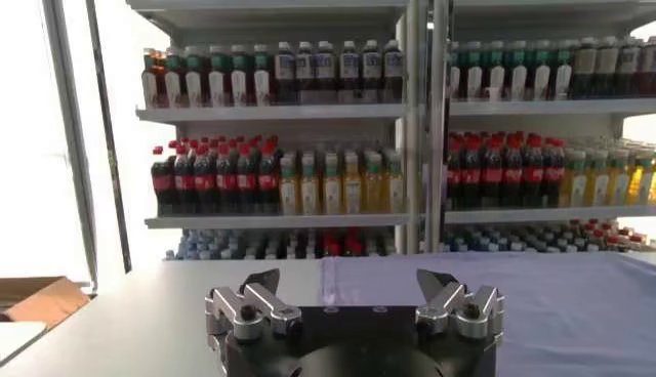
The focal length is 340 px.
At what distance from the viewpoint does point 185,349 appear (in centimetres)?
38.1

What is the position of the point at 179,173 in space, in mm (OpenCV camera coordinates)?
(-490, -67, 1115)

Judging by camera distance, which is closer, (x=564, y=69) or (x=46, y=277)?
(x=564, y=69)

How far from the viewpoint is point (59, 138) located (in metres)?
1.767

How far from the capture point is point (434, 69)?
95.3 cm

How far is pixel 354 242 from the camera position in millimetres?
1223

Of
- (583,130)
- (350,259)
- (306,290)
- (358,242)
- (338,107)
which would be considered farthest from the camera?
(583,130)

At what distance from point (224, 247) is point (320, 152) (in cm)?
50.1

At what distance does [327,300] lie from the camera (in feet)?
1.563

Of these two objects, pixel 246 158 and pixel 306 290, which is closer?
pixel 306 290

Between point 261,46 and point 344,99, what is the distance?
31.7 centimetres

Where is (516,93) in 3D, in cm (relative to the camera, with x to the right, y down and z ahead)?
(62.5, -33.3, 111.5)

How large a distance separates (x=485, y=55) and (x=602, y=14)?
1.778 ft

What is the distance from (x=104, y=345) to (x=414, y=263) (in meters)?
0.457

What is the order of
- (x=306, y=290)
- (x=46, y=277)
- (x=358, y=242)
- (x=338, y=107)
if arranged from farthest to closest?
(x=46, y=277) → (x=358, y=242) → (x=338, y=107) → (x=306, y=290)

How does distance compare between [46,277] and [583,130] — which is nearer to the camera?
[583,130]

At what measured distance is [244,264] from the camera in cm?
58.9

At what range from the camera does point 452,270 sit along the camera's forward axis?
0.556 m

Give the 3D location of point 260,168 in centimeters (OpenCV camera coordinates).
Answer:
(-22.1, -8.4, 111.8)

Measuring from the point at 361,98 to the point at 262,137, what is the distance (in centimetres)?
49.7

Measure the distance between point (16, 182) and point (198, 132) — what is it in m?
1.210

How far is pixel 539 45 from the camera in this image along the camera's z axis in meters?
1.096

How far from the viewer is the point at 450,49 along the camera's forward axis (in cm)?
101.9
